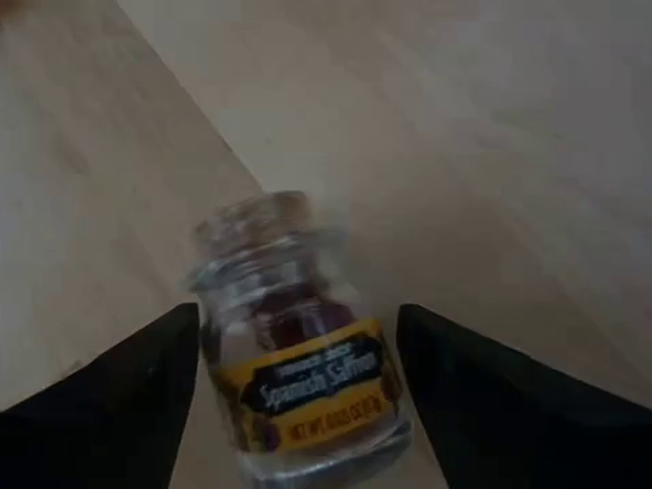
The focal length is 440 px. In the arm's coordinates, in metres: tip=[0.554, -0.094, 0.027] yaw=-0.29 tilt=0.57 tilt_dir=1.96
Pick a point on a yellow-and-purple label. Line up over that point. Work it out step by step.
Yellow-and-purple label: pixel (295, 360)
Where the gripper would land: (306, 325)
Offset right in the picture ≈ 0.007 m (measured in the arm's xy plane; from this camera angle, the point appears left of the landing spot)
Offset up in the picture ≈ -0.004 m
Picture right, in the arm's axes = (cos(yaw), sin(yaw)) = (cos(-0.29), sin(-0.29)) = (0.958, -0.286)
Picture up, in the arm's axes = (-sin(yaw), cos(yaw)) = (0.286, 0.958)
Move = offset right * picture right + offset up * picture up = 0.007 * (0.958, -0.286) + (-0.004) * (0.286, 0.958) = (0.006, -0.006) m
New position = tip + move = (0.554, -0.094) + (0.006, -0.006) = (0.560, -0.100) m
Distance to move = sqrt(0.006^2 + (-0.006)^2) = 0.008 m
Lined up to begin with (within 0.02 m)? 0.008 < 0.02, so yes
